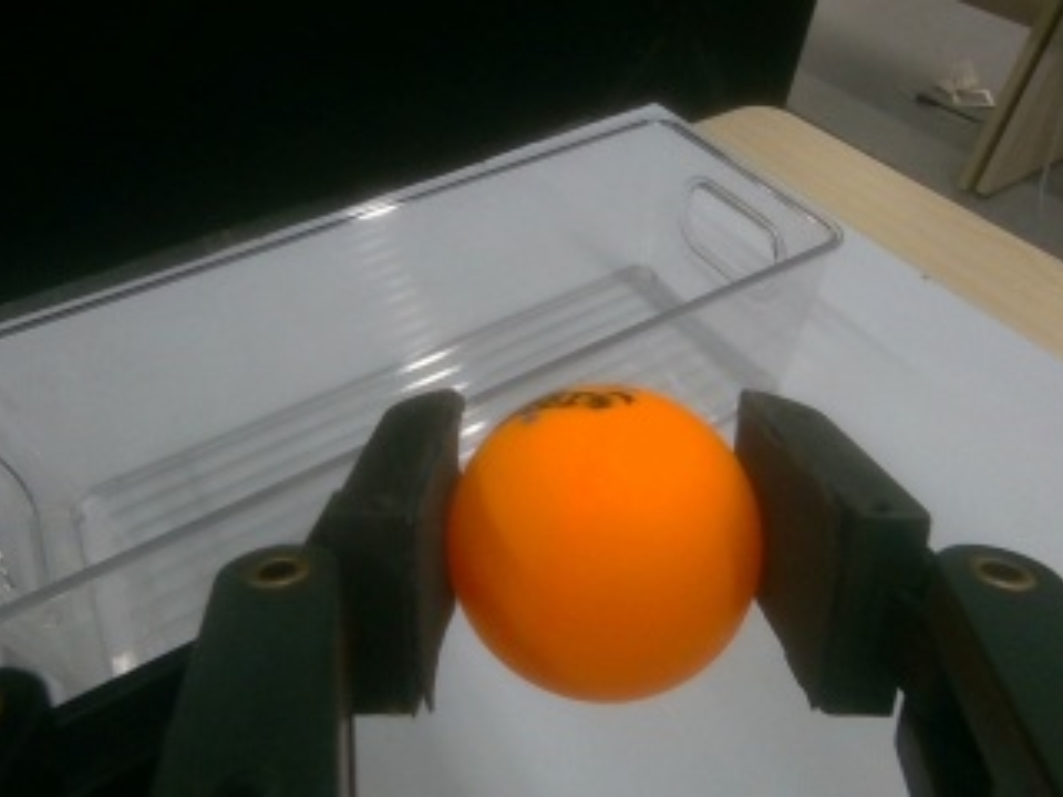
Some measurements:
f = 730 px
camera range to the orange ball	3 in
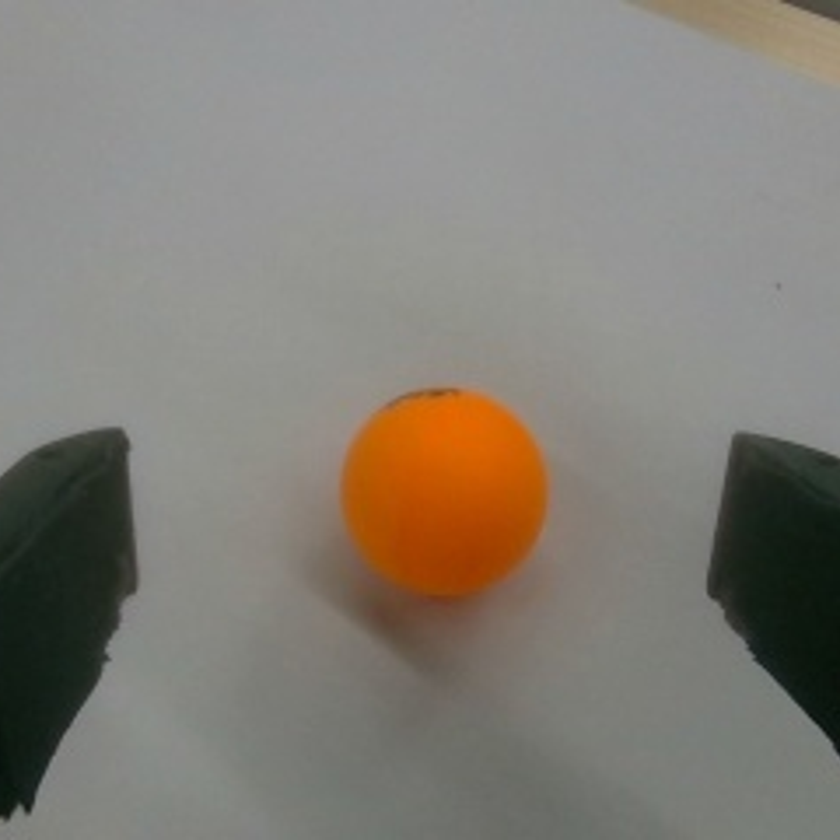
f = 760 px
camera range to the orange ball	5 in
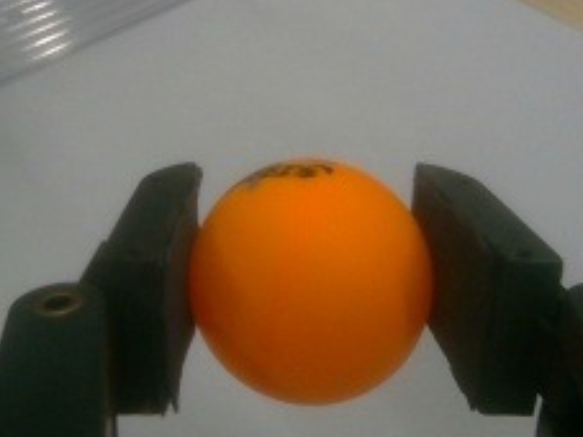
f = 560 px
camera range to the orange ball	3 in
